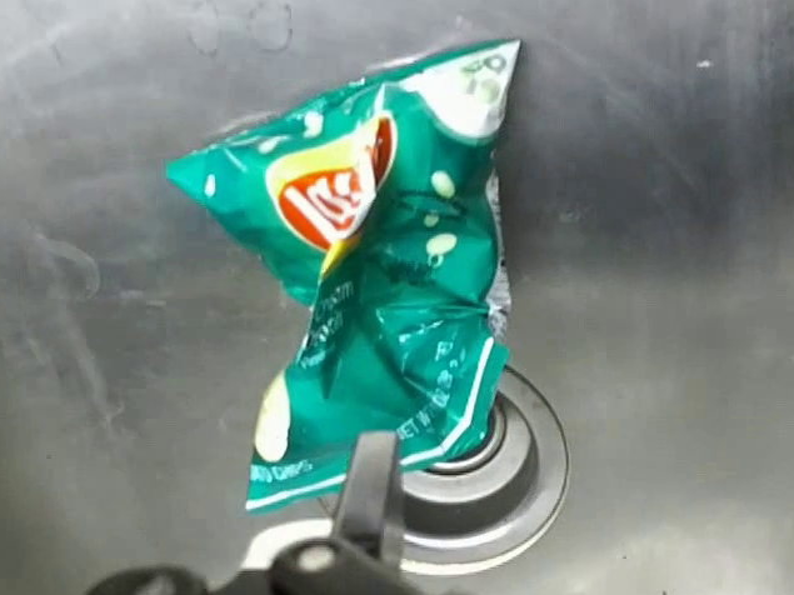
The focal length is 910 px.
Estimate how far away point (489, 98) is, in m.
0.296
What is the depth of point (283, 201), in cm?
29.4
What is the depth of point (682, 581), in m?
0.411
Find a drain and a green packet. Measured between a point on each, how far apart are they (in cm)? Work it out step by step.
Drain: at (505, 518), depth ≈ 41.8 cm
Green packet: at (404, 256), depth ≈ 30.0 cm
Difference across the image ≈ 11.3 cm
Depth difference = 41.8 − 30.0 = 11.8 cm
Straight-line distance = √(difference across the image² + depth difference²) = √(11.3² + 11.8²) = 16.3 cm
